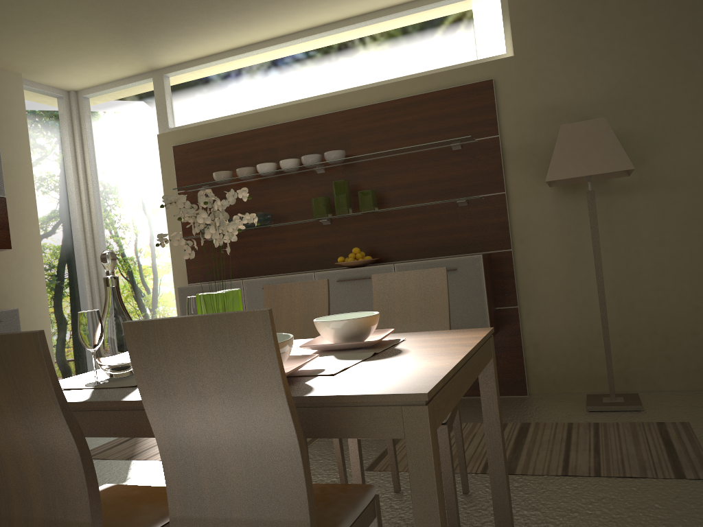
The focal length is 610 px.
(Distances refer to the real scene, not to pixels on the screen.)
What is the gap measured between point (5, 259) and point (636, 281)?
475cm

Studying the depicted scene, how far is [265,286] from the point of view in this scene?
3.07 metres

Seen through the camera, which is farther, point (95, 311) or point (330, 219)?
point (330, 219)

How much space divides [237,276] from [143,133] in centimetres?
168

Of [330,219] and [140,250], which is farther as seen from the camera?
[140,250]

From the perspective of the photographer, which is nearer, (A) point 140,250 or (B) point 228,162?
(B) point 228,162

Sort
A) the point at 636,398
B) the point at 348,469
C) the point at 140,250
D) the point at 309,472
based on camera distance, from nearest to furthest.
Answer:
the point at 309,472 < the point at 348,469 < the point at 636,398 < the point at 140,250

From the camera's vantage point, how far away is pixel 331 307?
444cm

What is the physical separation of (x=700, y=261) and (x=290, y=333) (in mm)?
2734

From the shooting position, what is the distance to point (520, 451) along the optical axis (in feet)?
10.4

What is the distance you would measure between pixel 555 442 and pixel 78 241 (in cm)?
459

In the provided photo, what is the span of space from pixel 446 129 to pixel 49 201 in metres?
3.60

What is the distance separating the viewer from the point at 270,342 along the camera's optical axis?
1229mm

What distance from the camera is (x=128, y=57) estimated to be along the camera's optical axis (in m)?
5.12

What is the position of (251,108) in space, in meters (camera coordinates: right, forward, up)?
(-0.85, 5.18, 1.32)

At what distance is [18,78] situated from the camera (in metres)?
5.18

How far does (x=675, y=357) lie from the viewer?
3.99 meters

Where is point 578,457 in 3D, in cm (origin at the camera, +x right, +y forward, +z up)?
(112, 300, -96)

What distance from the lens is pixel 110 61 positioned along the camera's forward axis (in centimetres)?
516

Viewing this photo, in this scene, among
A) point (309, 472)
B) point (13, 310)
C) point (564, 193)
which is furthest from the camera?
point (13, 310)

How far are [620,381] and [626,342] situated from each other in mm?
266

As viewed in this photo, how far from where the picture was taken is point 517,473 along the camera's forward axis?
113 inches

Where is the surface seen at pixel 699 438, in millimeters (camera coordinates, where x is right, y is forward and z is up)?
(1764, 3082, -888)
